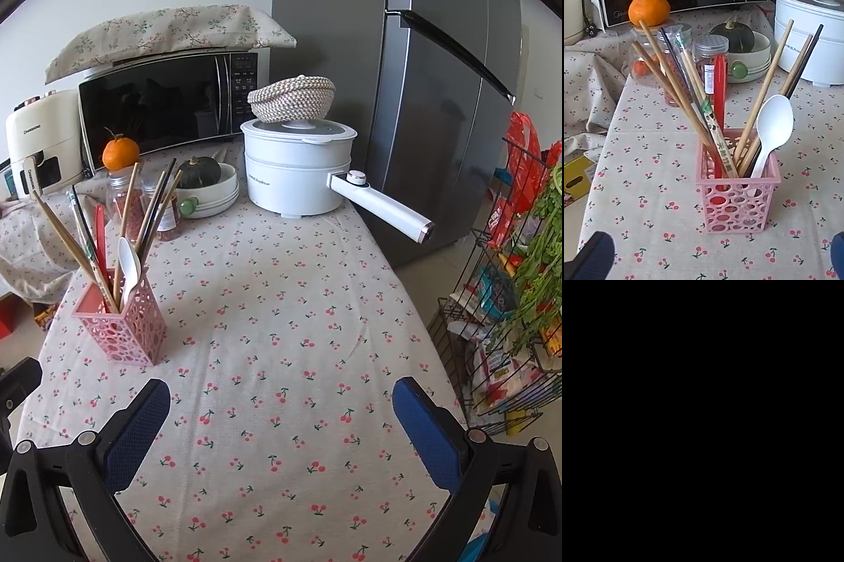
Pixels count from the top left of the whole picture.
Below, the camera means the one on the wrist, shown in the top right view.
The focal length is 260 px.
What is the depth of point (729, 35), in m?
0.476
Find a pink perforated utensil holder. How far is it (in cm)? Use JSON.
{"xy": [738, 201], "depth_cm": 25.2}
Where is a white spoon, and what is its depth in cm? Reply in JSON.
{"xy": [773, 127], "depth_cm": 23.7}
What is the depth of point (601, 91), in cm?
56.0
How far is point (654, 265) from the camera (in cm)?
26.5
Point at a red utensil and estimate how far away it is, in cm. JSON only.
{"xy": [719, 94], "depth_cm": 24.7}
